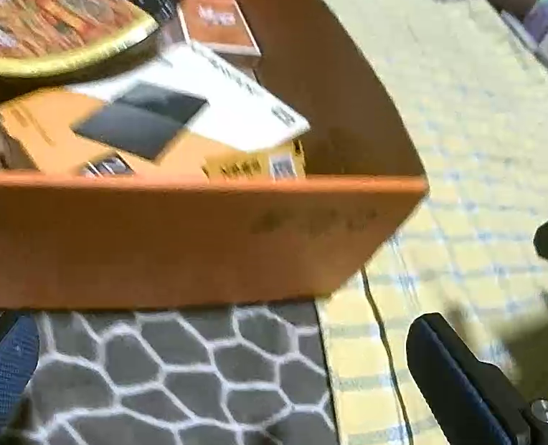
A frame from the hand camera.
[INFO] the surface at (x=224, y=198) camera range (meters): 0.134
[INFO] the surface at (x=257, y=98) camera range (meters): 0.243
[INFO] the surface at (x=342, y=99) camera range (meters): 0.227
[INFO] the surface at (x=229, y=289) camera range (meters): 0.192
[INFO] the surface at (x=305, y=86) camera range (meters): 0.263
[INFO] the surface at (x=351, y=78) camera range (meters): 0.219
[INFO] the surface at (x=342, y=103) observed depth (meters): 0.226
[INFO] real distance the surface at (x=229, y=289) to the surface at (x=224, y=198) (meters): 0.069
